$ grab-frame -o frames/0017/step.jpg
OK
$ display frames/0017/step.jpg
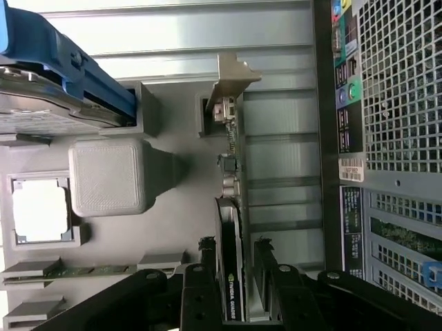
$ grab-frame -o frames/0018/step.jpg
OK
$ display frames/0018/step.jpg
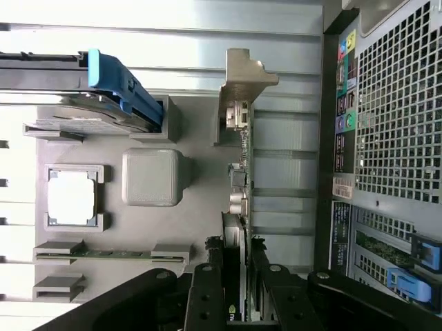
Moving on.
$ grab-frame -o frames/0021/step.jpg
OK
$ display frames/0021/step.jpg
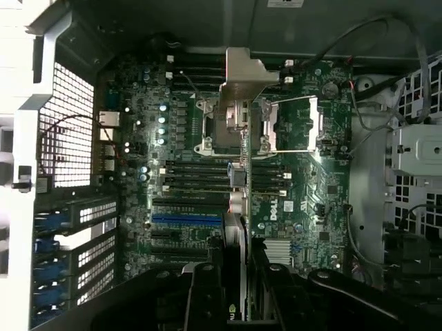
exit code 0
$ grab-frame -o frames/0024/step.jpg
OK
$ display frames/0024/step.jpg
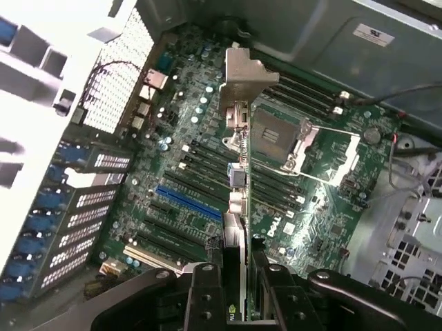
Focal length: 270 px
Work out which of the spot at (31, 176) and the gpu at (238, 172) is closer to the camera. The gpu at (238, 172).
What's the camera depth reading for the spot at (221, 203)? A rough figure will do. Approximately 335 mm.
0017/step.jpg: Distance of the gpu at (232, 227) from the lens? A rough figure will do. Approximately 165 mm.
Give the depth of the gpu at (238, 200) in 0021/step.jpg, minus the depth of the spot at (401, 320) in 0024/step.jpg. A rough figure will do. 80 mm.
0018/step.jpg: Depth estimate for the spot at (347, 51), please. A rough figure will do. Approximately 242 mm.
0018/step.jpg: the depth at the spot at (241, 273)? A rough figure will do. Approximately 131 mm.
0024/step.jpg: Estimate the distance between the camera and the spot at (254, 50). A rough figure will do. Approximately 340 mm.
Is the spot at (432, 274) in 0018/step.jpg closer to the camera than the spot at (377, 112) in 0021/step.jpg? Yes.
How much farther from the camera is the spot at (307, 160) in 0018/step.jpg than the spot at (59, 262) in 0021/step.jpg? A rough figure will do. 50 mm.
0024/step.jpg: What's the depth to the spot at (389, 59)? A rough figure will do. Approximately 249 mm.
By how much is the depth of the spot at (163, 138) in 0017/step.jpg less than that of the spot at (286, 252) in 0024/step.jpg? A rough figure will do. 95 mm.
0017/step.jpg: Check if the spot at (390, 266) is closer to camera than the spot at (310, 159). Yes.
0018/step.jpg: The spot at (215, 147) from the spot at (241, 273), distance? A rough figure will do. Approximately 161 mm.
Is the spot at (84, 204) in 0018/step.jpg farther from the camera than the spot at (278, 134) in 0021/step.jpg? No.
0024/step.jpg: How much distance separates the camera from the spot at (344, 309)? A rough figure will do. Approximately 91 mm.
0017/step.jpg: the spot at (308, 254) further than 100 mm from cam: Yes.
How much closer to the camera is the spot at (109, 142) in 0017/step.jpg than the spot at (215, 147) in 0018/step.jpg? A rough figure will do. 176 mm.
